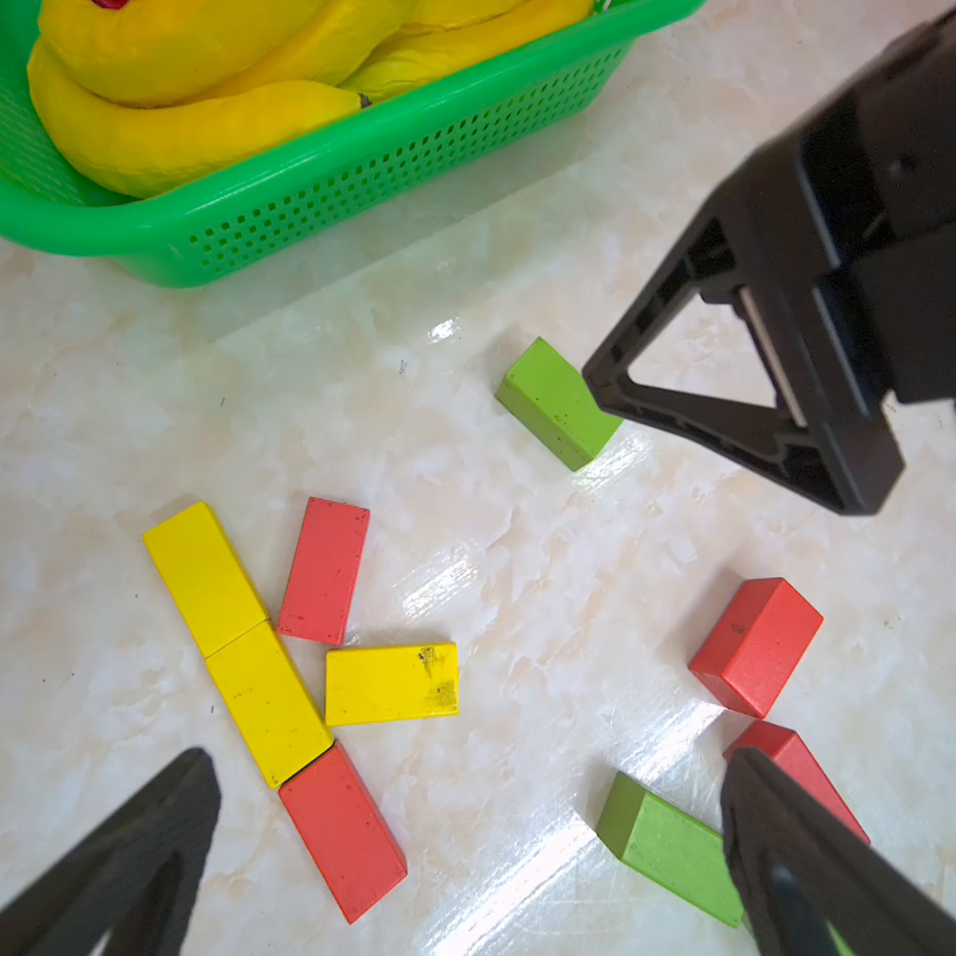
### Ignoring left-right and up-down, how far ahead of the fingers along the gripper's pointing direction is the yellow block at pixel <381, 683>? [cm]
around 11.4 cm

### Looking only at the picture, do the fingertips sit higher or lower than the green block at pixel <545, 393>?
lower

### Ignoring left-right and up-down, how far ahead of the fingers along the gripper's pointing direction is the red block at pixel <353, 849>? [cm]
around 7.3 cm

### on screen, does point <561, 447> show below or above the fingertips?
above

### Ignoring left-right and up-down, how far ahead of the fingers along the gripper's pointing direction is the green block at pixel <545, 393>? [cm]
around 19.7 cm

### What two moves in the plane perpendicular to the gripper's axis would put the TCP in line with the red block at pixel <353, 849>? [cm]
left by 5.1 cm and down by 15.0 cm

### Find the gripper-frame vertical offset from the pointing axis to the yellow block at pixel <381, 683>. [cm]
down by 10.3 cm

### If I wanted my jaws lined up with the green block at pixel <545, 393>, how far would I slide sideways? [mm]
right by 36 mm

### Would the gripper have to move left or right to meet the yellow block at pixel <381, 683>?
left

